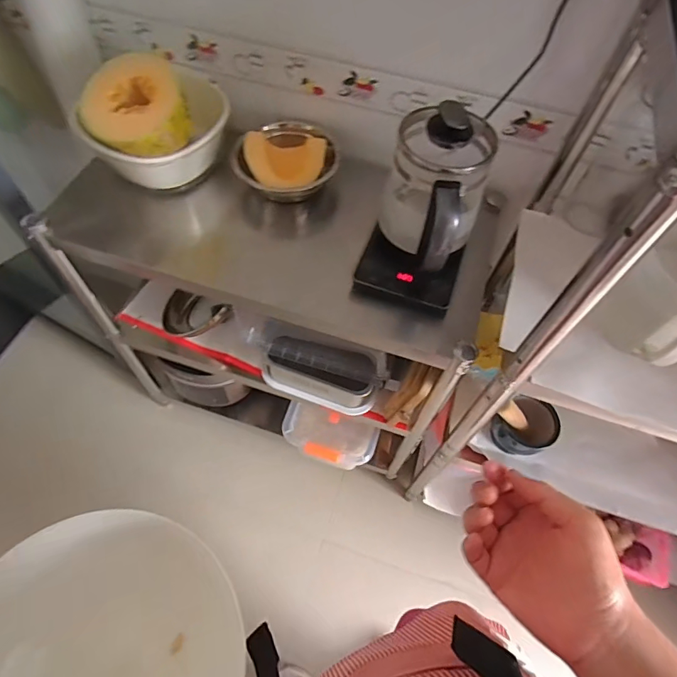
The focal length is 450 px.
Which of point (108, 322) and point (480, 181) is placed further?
point (108, 322)

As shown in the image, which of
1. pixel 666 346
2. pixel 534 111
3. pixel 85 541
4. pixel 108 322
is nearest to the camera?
pixel 85 541

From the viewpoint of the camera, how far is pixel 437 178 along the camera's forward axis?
62.1 centimetres

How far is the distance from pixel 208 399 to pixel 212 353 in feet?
0.889

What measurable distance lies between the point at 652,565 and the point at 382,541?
2.338 ft

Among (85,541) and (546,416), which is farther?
(546,416)

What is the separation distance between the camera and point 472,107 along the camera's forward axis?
758mm

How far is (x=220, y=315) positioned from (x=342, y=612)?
38.61 inches

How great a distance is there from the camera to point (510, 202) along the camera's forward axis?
2.822ft

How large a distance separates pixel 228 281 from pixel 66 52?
507mm

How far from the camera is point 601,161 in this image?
754 millimetres

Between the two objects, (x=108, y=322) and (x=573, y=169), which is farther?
(x=108, y=322)

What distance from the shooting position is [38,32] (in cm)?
77.2

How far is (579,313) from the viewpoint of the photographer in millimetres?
501

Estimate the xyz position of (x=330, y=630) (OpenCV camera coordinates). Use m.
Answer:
(-0.024, 0.883, 1.349)

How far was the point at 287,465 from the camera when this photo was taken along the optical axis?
4.901 ft

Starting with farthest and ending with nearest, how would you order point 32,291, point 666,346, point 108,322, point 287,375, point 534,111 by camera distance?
point 32,291 → point 108,322 → point 287,375 → point 534,111 → point 666,346

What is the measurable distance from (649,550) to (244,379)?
1156mm

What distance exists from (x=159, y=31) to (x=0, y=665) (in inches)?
38.57

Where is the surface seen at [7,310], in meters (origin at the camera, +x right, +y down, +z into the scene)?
(-1.379, -0.117, 1.864)

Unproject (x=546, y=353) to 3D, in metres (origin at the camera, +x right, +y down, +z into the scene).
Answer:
(0.265, 0.020, 0.569)

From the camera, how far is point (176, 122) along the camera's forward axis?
69.6cm

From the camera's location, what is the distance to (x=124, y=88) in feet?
2.314
